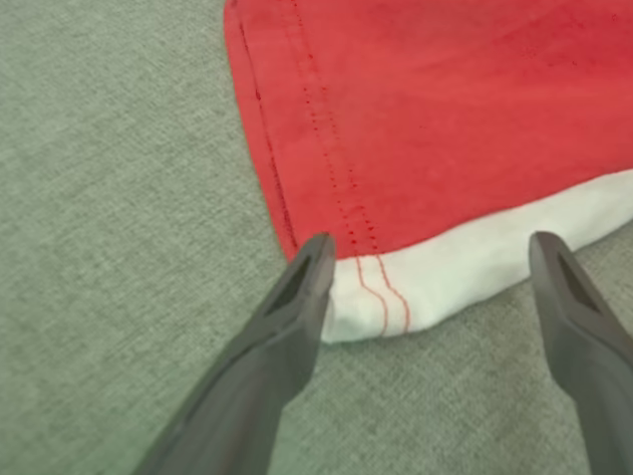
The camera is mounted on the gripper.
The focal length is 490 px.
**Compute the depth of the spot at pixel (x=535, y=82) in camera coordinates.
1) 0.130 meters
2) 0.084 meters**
1

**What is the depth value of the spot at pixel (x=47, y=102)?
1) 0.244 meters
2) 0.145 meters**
2

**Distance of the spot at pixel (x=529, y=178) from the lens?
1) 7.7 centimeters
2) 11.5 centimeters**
2

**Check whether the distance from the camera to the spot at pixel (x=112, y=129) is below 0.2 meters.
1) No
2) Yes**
2

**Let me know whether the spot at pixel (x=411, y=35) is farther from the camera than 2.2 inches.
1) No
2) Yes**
2

